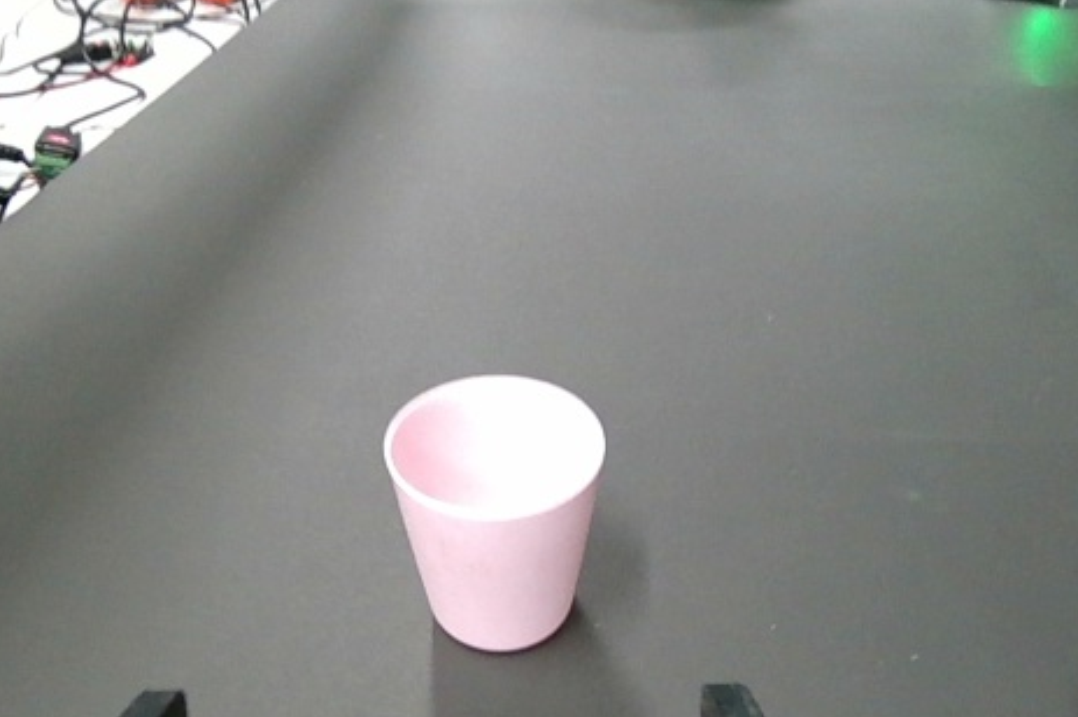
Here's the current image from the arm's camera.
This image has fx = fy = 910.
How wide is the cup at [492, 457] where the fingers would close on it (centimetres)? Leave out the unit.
6
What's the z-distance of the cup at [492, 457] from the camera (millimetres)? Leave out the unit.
345
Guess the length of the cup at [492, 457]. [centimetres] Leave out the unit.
10
